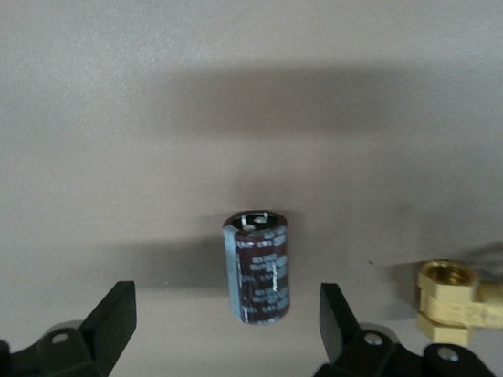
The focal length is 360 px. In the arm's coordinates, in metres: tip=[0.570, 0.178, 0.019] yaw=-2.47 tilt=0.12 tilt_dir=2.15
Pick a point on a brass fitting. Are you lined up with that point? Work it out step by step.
Brass fitting: at (448, 300)
Spot straight below the gripper: (227, 301)
Error right in the image: about 0.106 m
Error up in the image: about -0.002 m
Image right, in the arm's axes = (cos(yaw), sin(yaw)) = (cos(-2.47), sin(-2.47)) = (-0.783, -0.622)
Image up, in the arm's axes = (-sin(yaw), cos(yaw)) = (0.622, -0.783)
Move = error right * image right + error up * image up = 0.106 * (-0.783, -0.622) + (-0.002) * (0.622, -0.783) = (-0.084, -0.064) m
New position = tip + move = (0.570, 0.178) + (-0.084, -0.064) = (0.486, 0.114) m
Distance to move = sqrt((-0.084)^2 + (-0.064)^2) = 0.106 m
Lined up (within 0.02 m)? 0.106 >= 0.02, so no
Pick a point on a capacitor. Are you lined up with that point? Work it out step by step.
Capacitor: at (258, 267)
Spot straight below the gripper: (227, 301)
Error right in the image: about 0.016 m
Error up in the image: about 0.020 m
Image right, in the arm's axes = (cos(yaw), sin(yaw)) = (cos(-2.47), sin(-2.47)) = (-0.783, -0.622)
Image up, in the arm's axes = (-sin(yaw), cos(yaw)) = (0.622, -0.783)
Move = error right * image right + error up * image up = 0.016 * (-0.783, -0.622) + 0.020 * (0.622, -0.783) = (0.000, -0.026) m
New position = tip + move = (0.570, 0.178) + (0.000, -0.026) = (0.570, 0.152) m
Distance to move = sqrt(0.000^2 + (-0.026)^2) = 0.026 m
Lined up (within 0.02 m)? 0.026 >= 0.02, so no
